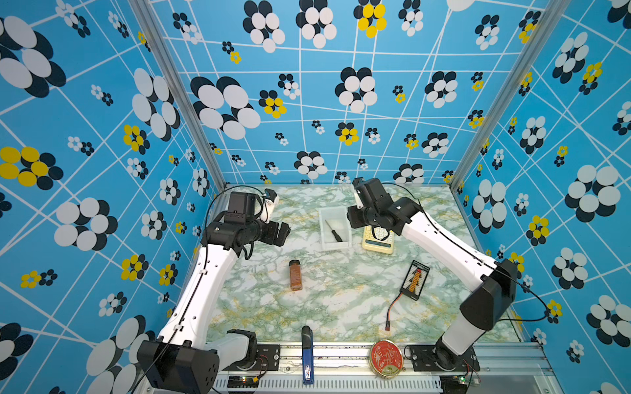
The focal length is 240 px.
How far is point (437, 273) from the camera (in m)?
0.93
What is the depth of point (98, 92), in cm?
59.3
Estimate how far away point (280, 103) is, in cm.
94.4
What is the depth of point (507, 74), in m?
0.85
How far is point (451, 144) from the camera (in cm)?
107.7
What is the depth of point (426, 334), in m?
0.80
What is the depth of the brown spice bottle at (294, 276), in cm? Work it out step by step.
Opposite edges: (294, 259), (294, 292)
Physical size ≈ 11.8 cm
Size in the image = 292 - 259 = 33 px
Distance = focal length · physical size / size in the image = 240 · 11.8 / 33 = 85.8 cm
